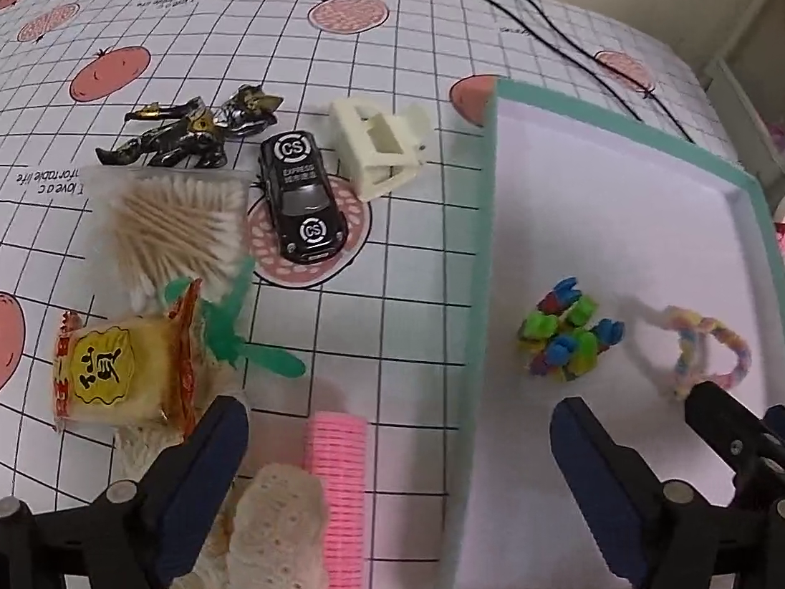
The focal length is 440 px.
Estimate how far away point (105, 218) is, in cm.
15.9
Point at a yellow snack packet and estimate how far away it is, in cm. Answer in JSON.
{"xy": [119, 373], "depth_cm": 12.3}
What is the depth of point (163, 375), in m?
0.121
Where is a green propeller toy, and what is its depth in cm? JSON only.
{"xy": [236, 344], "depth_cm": 16.5}
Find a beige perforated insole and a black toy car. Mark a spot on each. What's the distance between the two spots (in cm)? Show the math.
Beige perforated insole: pixel (263, 574), depth ≈ 9.1 cm
Black toy car: pixel (302, 198), depth ≈ 19.2 cm
Difference across the image ≈ 11.3 cm
Depth difference = 19.2 - 9.1 = 10.1 cm
Straight-line distance = √(difference across the image² + depth difference²) = √(11.3² + 10.1²) = 15.2 cm
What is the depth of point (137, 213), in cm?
16.5
